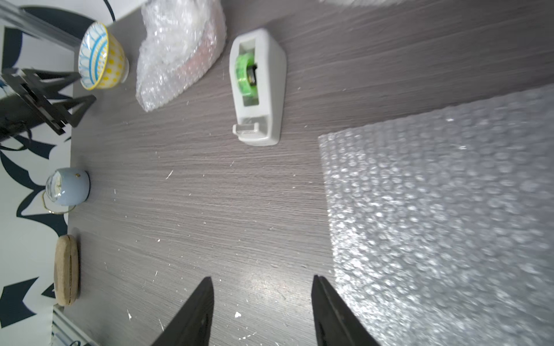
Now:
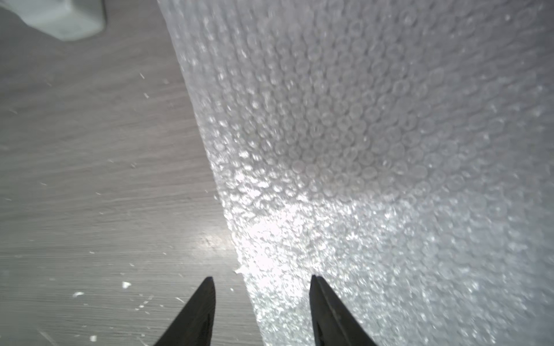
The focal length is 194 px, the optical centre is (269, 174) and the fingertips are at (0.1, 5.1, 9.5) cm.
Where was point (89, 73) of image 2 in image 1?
[258, 165]
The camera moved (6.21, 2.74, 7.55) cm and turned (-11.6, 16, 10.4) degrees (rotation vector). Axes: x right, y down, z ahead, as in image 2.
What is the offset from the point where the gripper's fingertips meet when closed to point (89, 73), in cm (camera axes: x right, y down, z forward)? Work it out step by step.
Same point in image 1: (258, 165)
Lens distortion: small
Corrected for the turn = (258, 165) rotated by (11.6, -16, -10.4) degrees = (195, 131)
Shift in x = 195 - 89 = 106 px
Pixels from centre = 195 - 269 = -74 px
Depth = (focal length * move right - pixels from centre * move ahead) / shift = (194 * 6.21 - (-74) * 7.55) / 106 = (1204.74 - (-558.7)) / 106 = 1763.44 / 106 = 16.6 cm
Right of the camera ≈ -15.4 cm
Down from the camera ≈ -8.0 cm
Offset = (right, down, depth) - fingertips = (-15.4, -8.0, 16.6) - (0.1, 5.1, 9.5) = (-15.5, -13.1, 7.1) cm
Is that point where the fingertips would close? no
